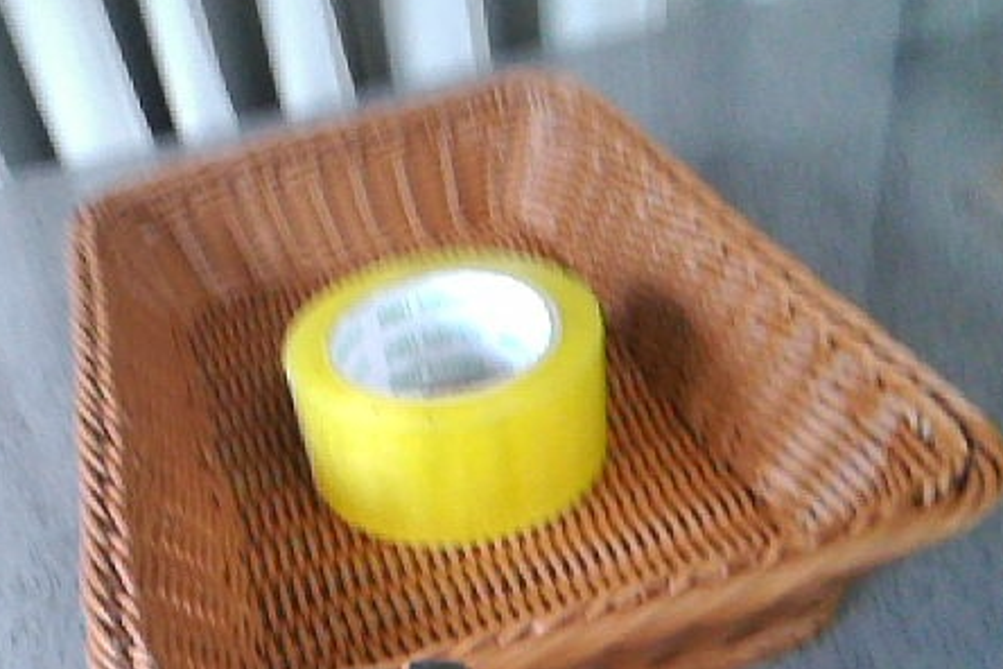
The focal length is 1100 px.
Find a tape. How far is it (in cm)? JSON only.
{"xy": [446, 371], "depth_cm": 43.9}
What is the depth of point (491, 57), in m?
0.764
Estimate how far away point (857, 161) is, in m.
0.567
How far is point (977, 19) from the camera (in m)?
0.682
